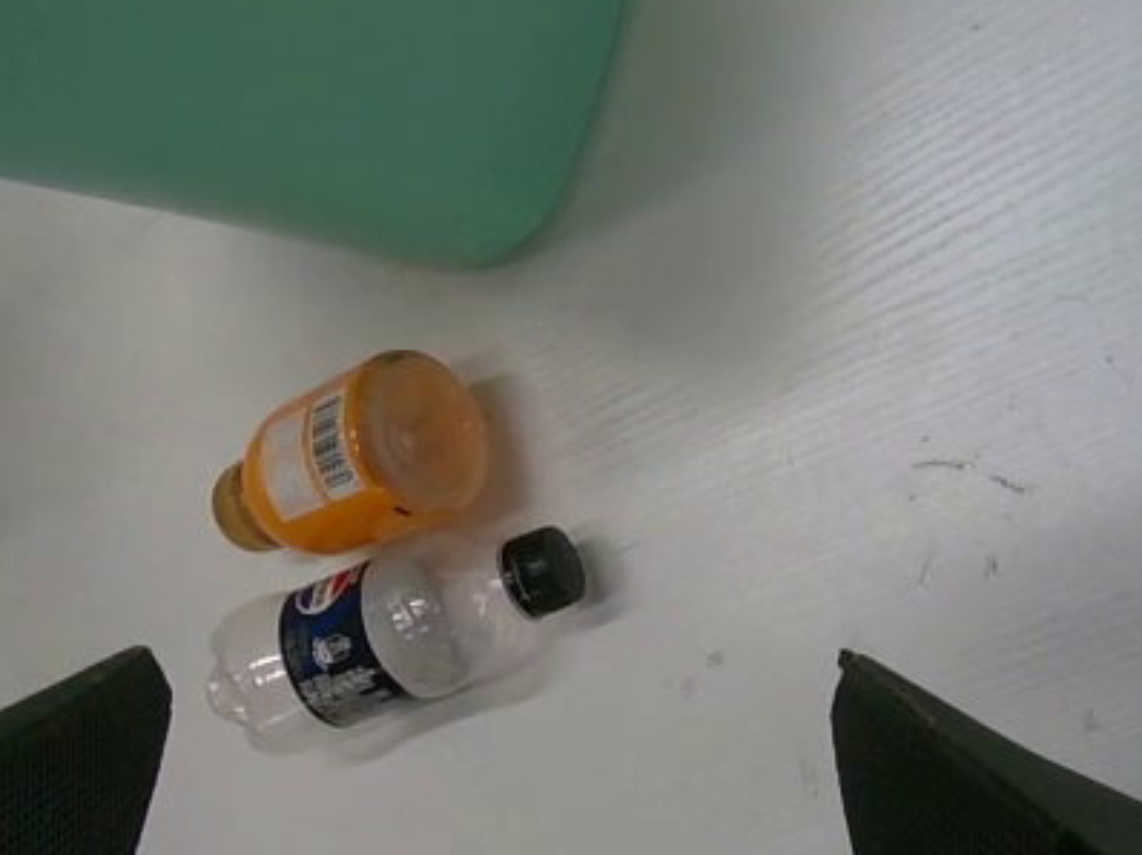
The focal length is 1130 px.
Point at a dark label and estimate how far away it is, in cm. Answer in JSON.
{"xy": [328, 655], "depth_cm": 41.4}
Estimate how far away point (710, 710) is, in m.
0.40
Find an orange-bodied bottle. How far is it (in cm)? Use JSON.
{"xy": [380, 454], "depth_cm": 38.4}
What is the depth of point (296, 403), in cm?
41.1
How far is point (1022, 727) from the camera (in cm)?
35.3
